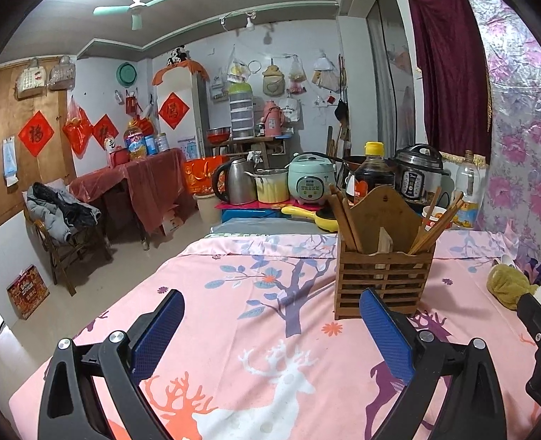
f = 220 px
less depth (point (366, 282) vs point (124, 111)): point (366, 282)
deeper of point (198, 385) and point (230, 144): point (230, 144)
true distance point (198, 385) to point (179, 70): 2.7 m
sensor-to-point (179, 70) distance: 1.9 m
